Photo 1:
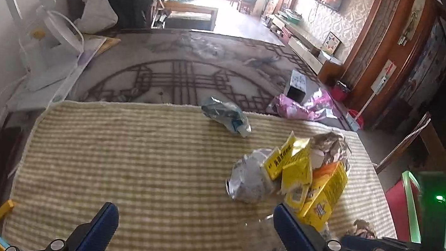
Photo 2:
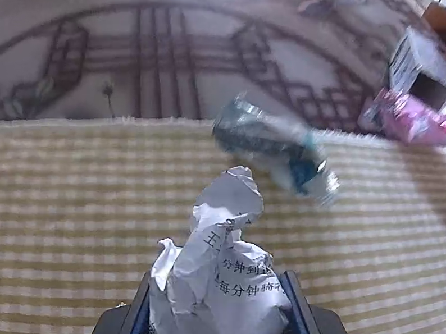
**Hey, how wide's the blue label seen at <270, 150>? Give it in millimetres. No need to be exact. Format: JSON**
{"answer_mm": 36}

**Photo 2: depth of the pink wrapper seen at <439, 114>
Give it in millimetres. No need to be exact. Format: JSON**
{"answer_mm": 244}

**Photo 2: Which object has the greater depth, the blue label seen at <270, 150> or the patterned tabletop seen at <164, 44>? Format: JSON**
{"answer": "patterned tabletop"}

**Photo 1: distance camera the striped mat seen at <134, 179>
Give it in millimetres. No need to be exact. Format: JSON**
{"answer_mm": 242}

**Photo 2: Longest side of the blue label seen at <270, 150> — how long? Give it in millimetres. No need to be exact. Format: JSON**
{"answer_mm": 85}

